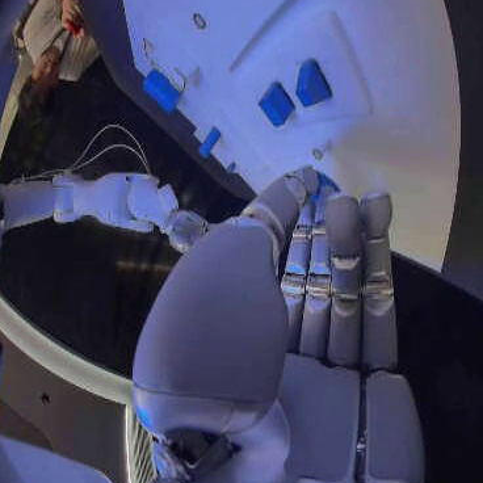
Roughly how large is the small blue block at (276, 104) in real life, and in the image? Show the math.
Physical size ≈ 2.0 cm
Opposite edges: (265, 93), (287, 115)
Apparent size = √((287 − 265)² + (115 − 93)²) = 31 px
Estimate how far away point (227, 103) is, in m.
0.167
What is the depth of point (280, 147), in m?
0.180
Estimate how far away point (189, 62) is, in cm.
13.3
